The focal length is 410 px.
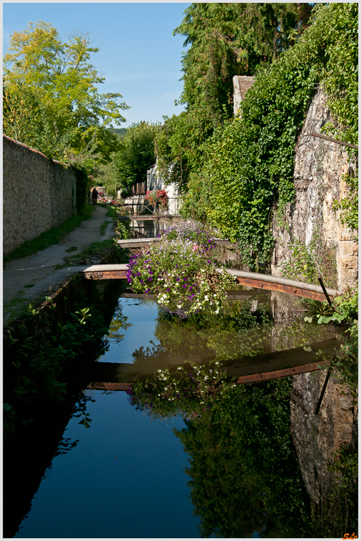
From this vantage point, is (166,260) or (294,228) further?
(294,228)

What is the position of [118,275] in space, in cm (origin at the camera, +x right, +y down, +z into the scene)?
(-119, 10, 791)

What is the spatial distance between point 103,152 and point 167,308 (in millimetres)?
25932

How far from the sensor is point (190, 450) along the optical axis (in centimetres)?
427

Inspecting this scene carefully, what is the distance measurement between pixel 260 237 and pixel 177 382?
261 inches

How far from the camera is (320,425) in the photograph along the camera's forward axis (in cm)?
458

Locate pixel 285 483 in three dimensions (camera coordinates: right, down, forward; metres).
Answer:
(0.95, 1.93, 3.73)

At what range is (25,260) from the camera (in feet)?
30.3

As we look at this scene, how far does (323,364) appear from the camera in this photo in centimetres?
599

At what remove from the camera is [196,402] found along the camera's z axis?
16.9 ft

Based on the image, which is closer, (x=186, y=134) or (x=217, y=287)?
(x=217, y=287)

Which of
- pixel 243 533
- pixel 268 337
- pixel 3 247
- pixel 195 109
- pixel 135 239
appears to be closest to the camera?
pixel 243 533

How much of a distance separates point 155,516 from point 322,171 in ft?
24.7

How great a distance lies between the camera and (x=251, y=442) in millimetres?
4375

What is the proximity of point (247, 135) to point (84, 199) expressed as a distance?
14.4 m

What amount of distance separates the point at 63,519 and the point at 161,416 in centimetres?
176

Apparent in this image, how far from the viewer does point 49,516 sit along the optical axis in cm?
336

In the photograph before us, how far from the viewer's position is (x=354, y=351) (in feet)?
20.6

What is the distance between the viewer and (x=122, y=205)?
3900 centimetres

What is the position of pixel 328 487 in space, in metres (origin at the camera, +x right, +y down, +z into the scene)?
(1.32, 1.93, 3.67)

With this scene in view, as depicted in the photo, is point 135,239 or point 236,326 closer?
point 236,326

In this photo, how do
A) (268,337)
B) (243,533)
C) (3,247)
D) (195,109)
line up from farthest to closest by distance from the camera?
1. (195,109)
2. (3,247)
3. (268,337)
4. (243,533)

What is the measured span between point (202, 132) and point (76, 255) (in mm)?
9704
